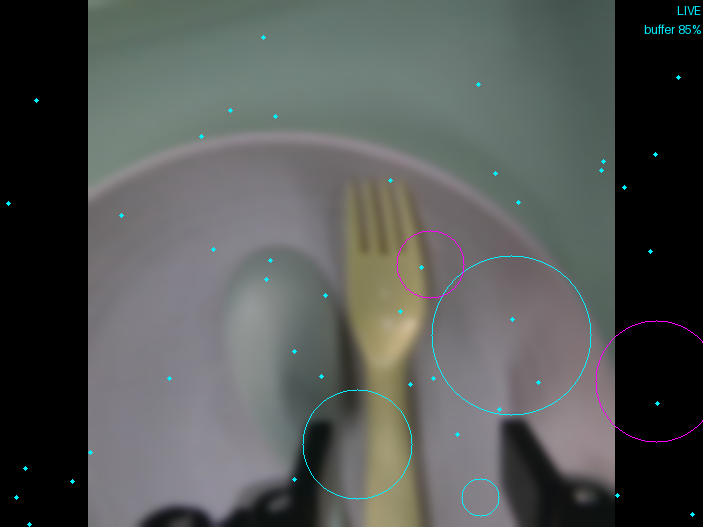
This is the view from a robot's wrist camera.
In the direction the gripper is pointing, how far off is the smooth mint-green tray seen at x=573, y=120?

0.6 inches

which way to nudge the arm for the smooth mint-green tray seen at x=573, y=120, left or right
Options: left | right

right

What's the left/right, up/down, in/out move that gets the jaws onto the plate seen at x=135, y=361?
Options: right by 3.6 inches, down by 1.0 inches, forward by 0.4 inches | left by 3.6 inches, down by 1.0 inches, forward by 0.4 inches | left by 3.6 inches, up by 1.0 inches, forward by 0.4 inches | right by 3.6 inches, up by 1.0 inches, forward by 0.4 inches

left by 3.6 inches, up by 1.0 inches, forward by 0.4 inches

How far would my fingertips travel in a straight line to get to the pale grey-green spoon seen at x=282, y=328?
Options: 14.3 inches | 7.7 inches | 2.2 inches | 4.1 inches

2.2 inches

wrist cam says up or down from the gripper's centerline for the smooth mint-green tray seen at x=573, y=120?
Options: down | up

up

